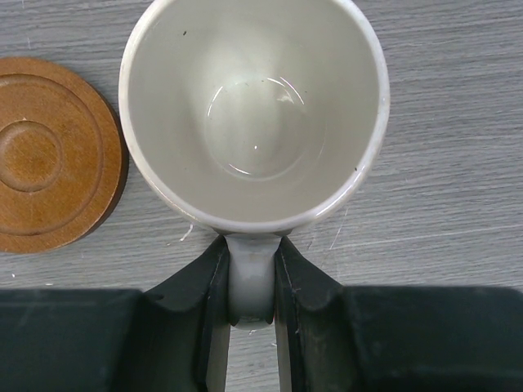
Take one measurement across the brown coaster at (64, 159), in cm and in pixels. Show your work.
Real size ≈ 9.8 cm
Opposite edges: (64, 68), (64, 244)
Apparent size = 244 - 68 = 176 px
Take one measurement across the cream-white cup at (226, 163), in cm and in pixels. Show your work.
Real size ≈ 7.2 cm
Opposite edges: (136, 163), (370, 163)
Apparent size = 370 - 136 = 234 px
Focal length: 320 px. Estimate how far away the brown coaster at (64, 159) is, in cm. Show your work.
Depth = focal length × real size / apparent size = 320 × 9.8 / 176 = 17.8 cm
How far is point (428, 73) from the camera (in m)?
0.194
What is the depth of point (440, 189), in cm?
19.7
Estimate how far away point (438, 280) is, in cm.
19.9
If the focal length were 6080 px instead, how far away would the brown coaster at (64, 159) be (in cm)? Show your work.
Depth = focal length × real size / apparent size = 6080 × 9.8 / 176 = 338.5 cm
